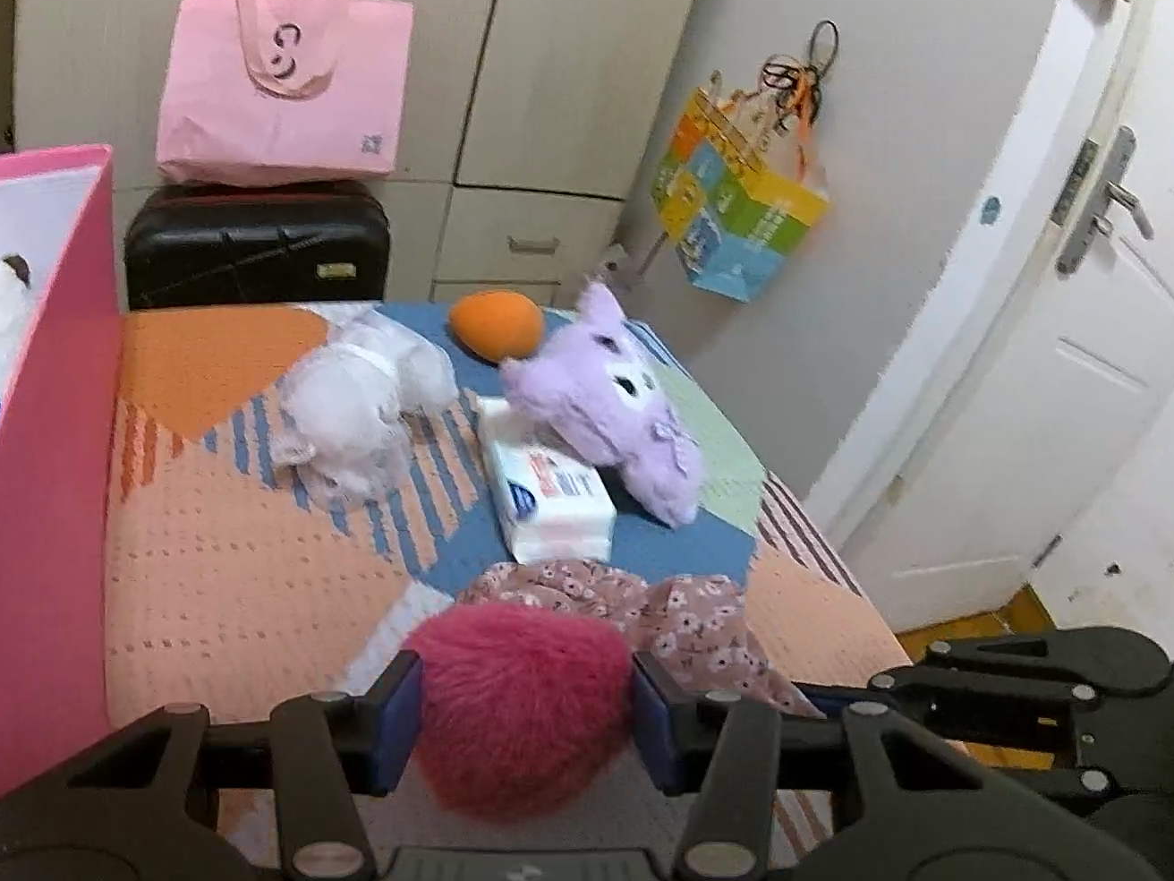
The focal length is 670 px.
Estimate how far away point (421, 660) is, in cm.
15.2
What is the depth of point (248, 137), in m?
0.689
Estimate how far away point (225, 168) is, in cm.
70.5
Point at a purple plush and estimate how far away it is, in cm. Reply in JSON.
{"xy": [602, 397], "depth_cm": 26.0}
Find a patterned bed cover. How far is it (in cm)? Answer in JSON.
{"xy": [226, 568], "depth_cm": 22.8}
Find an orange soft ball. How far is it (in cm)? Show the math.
Pixel: (497, 323)
Endpoints: (455, 338), (543, 312)
Span in the image = sqrt((543 - 455)**2 + (338 - 312)**2) = 92 px
Physical span ~ 5.0 cm
Depth = focal length * physical span / span in the image = 670 * 5.0 / 92 = 36.4 cm
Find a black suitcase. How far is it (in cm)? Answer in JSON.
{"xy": [258, 245], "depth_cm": 73.1}
